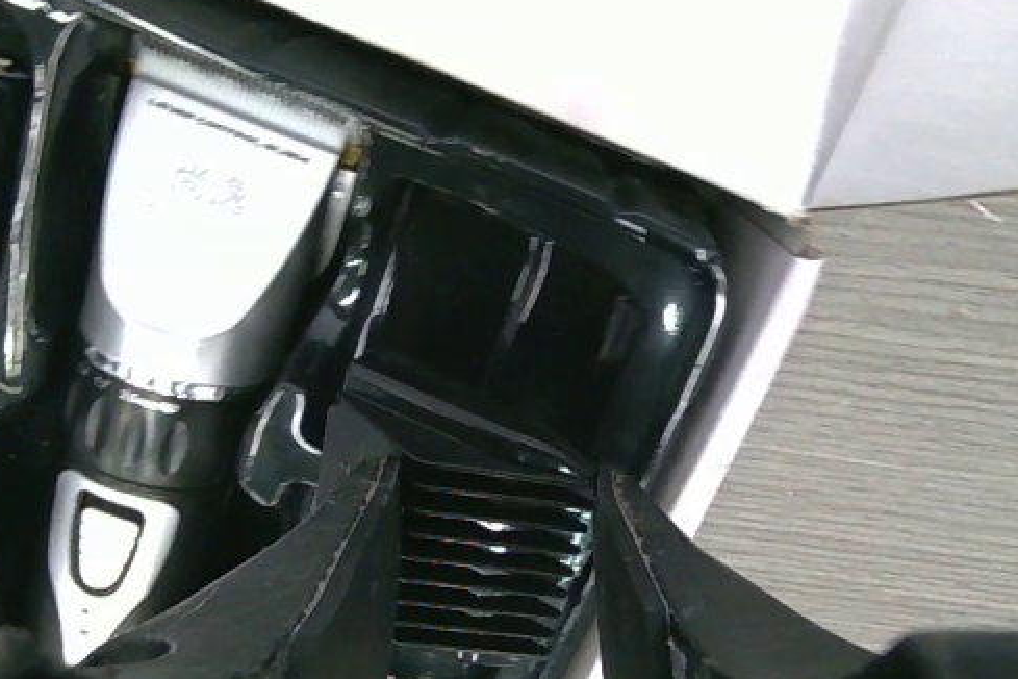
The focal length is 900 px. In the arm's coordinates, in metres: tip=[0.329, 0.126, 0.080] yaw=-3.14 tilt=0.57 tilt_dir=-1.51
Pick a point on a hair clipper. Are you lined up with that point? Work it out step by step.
Hair clipper: pixel (188, 284)
Going straight down, the gripper lands at: (504, 490)
Gap right in the picture ~ -0.059 m
Gap up in the picture ~ 0.029 m
Picture right, in the arm's axes = (cos(yaw), sin(yaw)) = (cos(-3.14), sin(-3.14)) = (-1.000, -0.002)
Picture up, in the arm's axes = (-sin(yaw), cos(yaw)) = (0.002, -1.000)
Move = gap right * picture right + gap up * picture up = -0.059 * (-1.000, -0.002) + 0.029 * (0.002, -1.000) = (0.059, -0.029) m
Target = tip + move = (0.329, 0.126) + (0.059, -0.029) = (0.388, 0.097) m
Distance to move = sqrt(0.059**2 + (-0.029)**2) = 0.066 m
Lined up (within 0.02 m)? 0.066 >= 0.02, so no
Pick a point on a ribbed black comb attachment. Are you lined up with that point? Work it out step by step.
Ribbed black comb attachment: pixel (479, 569)
Going straight down, the gripper lands at: (504, 490)
Gap right in the picture ~ -0.004 m
Gap up in the picture ~ -0.012 m
Picture right, in the arm's axes = (cos(yaw), sin(yaw)) = (cos(-3.14), sin(-3.14)) = (-1.000, -0.002)
Picture up, in the arm's axes = (-sin(yaw), cos(yaw)) = (0.002, -1.000)
Move = gap right * picture right + gap up * picture up = -0.004 * (-1.000, -0.002) + (-0.012) * (0.002, -1.000) = (0.004, 0.012) m
Target = tip + move = (0.329, 0.126) + (0.004, 0.012) = (0.333, 0.138) m
Distance to move = sqrt(0.004**2 + 0.012**2) = 0.013 m
Lined up (within 0.02 m)? 0.013 < 0.02, so yes
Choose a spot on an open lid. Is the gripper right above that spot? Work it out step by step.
Open lid: pixel (638, 11)
Going straight down, the gripper lands at: (504, 490)
Gap right in the picture ~ 0.019 m
Gap up in the picture ~ 0.074 m
Picture right, in the arm's axes = (cos(yaw), sin(yaw)) = (cos(-3.14), sin(-3.14)) = (-1.000, -0.002)
Picture up, in the arm's axes = (-sin(yaw), cos(yaw)) = (0.002, -1.000)
Move = gap right * picture right + gap up * picture up = 0.019 * (-1.000, -0.002) + 0.074 * (0.002, -1.000) = (-0.019, -0.074) m
Target = tip + move = (0.329, 0.126) + (-0.019, -0.074) = (0.310, 0.052) m
Distance to move = sqrt((-0.019)**2 + (-0.074)**2) = 0.076 m
Lined up (within 0.02 m)? 0.076 >= 0.02, so no
